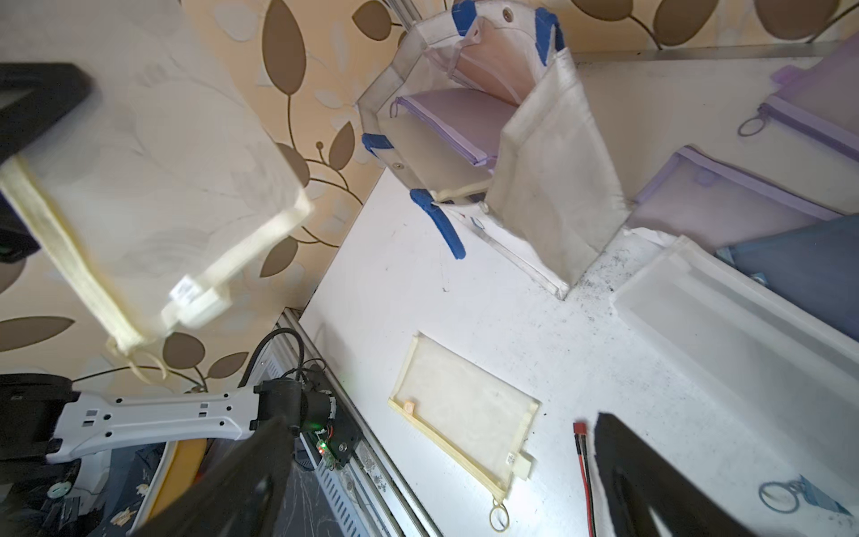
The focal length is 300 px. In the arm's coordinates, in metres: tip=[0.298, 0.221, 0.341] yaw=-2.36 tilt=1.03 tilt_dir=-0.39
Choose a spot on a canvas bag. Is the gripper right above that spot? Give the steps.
Canvas bag: pixel (557, 185)
Spot straight below the gripper: (593, 425)
Error right in the image ~ 0.027 m, after correcting for the viewing angle (in raw pixels, the point is left of the landing spot)
Error up in the image ~ 0.211 m
Image right, in the arm's axes = (cos(yaw), sin(yaw)) = (cos(-2.36), sin(-2.36)) = (-0.710, -0.704)
Image up, in the arm's axes = (-sin(yaw), cos(yaw)) = (0.704, -0.710)
Move = error right * image right + error up * image up = 0.027 * (-0.710, -0.704) + 0.211 * (0.704, -0.710) = (0.129, -0.169) m
New position = tip + move = (0.298, 0.221) + (0.129, -0.169) = (0.427, 0.052) m
Distance to move = sqrt(0.129**2 + (-0.169)**2) = 0.213 m
Lined up (within 0.02 m)? 0.213 >= 0.02, so no
